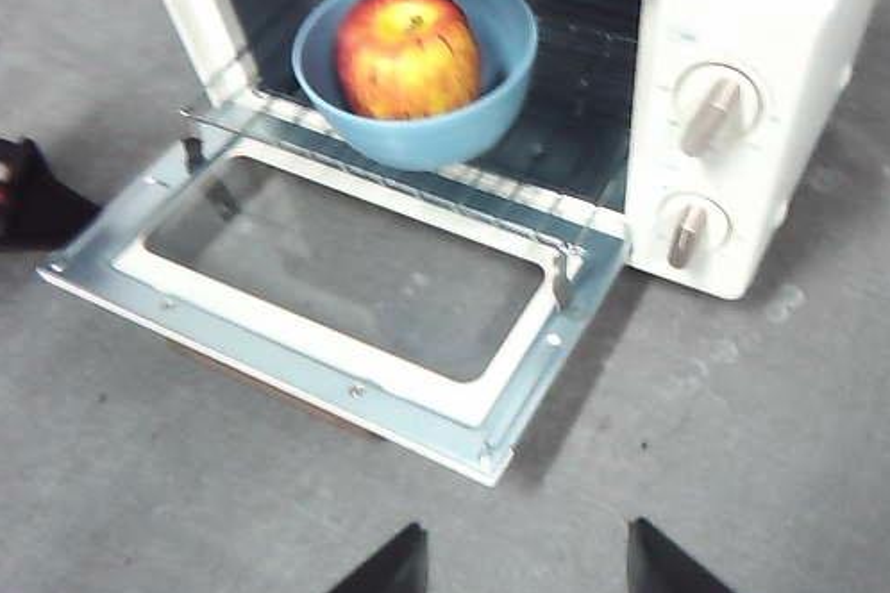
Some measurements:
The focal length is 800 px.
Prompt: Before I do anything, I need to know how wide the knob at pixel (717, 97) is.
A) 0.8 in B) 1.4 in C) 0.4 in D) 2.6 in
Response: B)

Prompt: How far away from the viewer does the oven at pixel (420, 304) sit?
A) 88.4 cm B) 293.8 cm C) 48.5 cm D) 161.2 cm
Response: C)

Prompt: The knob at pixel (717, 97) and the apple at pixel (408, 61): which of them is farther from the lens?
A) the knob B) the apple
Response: B)

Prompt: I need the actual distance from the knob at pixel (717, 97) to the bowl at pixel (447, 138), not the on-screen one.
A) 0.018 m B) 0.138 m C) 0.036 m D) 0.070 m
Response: B)

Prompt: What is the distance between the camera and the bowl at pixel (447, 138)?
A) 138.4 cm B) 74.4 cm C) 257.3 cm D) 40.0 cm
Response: D)

